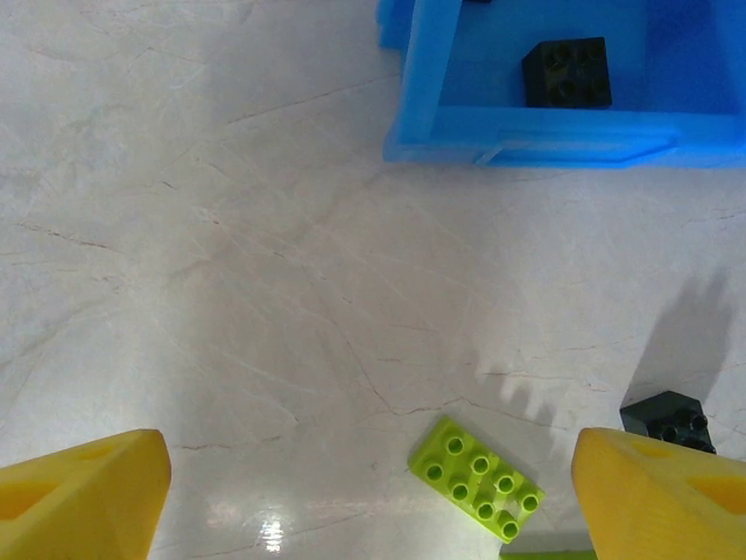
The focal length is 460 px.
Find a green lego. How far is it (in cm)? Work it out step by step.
Pixel: (455, 463)
Endpoints: (425, 441), (527, 519)
Size in the image = sqrt((527 - 425)^2 + (519 - 441)^2) = 128 px
Real size: about 6.5 cm
Depth = focal length * real size / size in the image = 460 * 6.5 / 128 = 23.4 cm
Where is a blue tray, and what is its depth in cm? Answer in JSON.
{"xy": [677, 51], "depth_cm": 21.2}
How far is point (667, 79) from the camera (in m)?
0.218
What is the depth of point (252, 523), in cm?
21.9
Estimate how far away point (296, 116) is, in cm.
21.6
